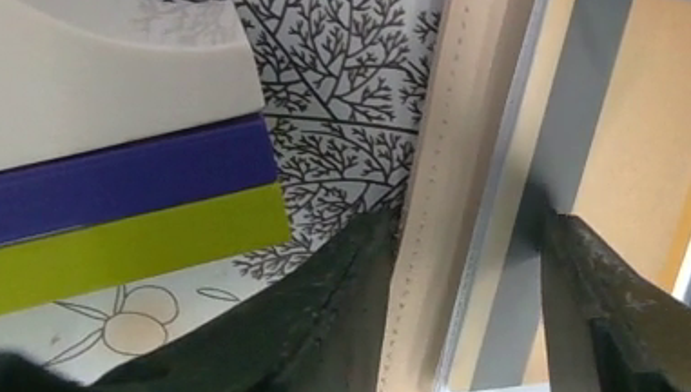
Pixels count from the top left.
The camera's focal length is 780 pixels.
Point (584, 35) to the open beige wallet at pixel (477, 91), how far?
0.9 in.
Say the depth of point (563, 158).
5.9 in.
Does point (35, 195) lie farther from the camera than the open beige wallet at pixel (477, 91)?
No.
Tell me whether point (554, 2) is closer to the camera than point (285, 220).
No.
